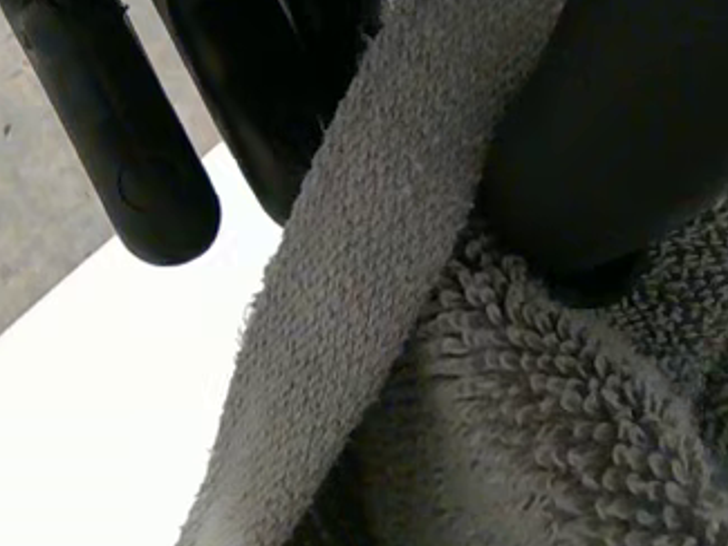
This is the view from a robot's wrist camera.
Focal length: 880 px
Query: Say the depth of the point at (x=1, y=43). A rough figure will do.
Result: 58 centimetres.
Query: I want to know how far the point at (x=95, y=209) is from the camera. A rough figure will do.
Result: 63 centimetres.
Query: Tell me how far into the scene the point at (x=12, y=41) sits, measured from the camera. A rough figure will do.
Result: 59 centimetres.
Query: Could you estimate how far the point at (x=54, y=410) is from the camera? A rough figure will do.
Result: 46 centimetres.
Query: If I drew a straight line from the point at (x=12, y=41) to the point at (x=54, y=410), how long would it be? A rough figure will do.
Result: 27 centimetres.
